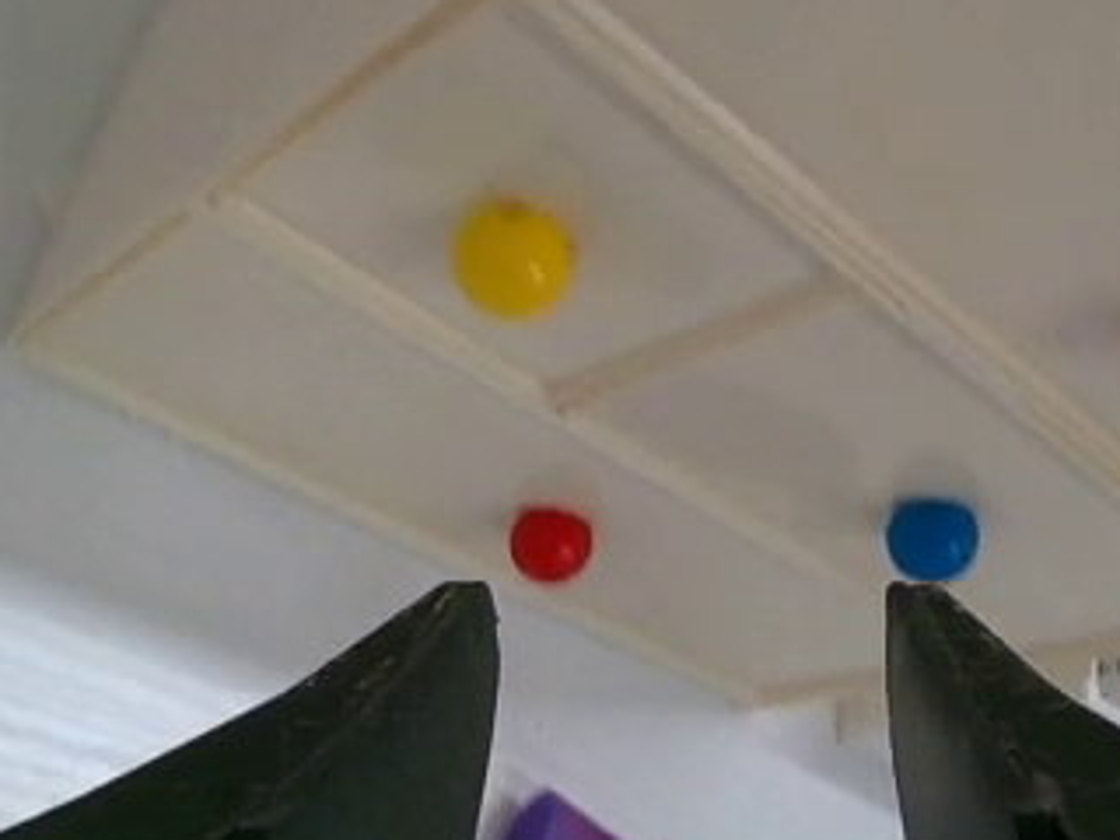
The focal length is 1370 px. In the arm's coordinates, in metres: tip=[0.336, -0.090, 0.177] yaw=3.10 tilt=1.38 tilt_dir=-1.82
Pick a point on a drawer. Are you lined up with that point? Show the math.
Drawer: pixel (208, 337)
Where the gripper would land if lowered vertically: (54, 791)
Gap right in the picture ≈ -0.004 m
Gap up in the picture ≈ 0.078 m
Picture right, in the arm's axes = (cos(yaw), sin(yaw)) = (cos(3.10), sin(3.10)) = (-0.999, 0.042)
Picture up, in the arm's axes = (-sin(yaw), cos(yaw)) = (-0.042, -0.999)
Move = gap right · picture right + gap up · picture up = -0.004 · (-0.999, 0.042) + 0.078 · (-0.042, -0.999) = (0.001, -0.078) m
Goal = tip + move = (0.336, -0.090) + (0.001, -0.078) = (0.337, -0.168) m
Distance to move = √(0.001² + (-0.078)²) = 0.078 m
Lined up (within 0.02 m)? 0.078 ≥ 0.02, so no
